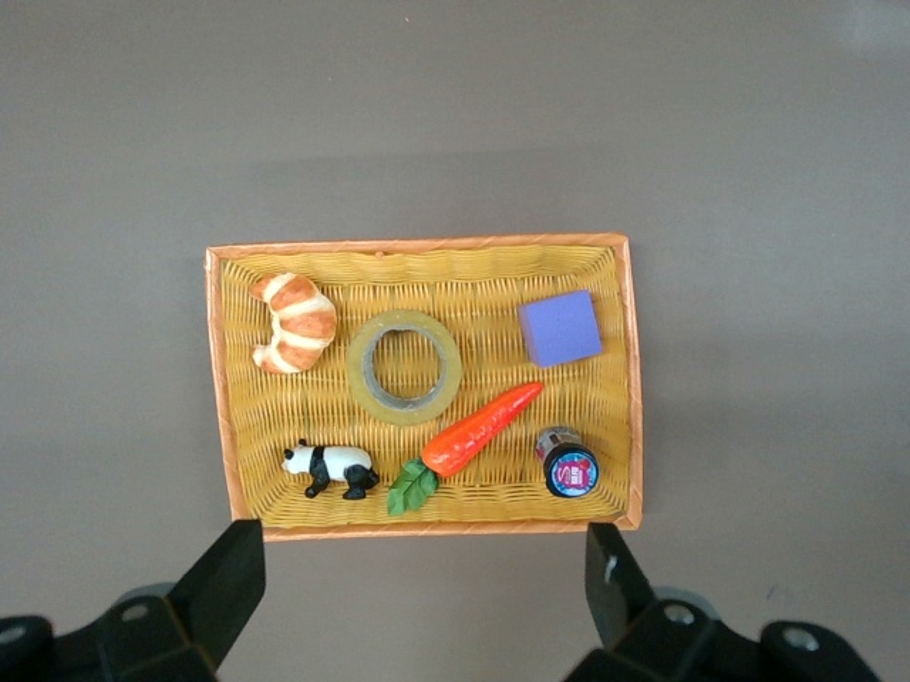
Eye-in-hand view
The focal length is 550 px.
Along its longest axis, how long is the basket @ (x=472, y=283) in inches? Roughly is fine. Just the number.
16
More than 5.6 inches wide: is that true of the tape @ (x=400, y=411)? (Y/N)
N
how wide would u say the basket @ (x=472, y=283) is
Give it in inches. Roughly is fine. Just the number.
11
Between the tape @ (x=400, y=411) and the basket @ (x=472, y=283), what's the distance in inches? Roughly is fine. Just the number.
6
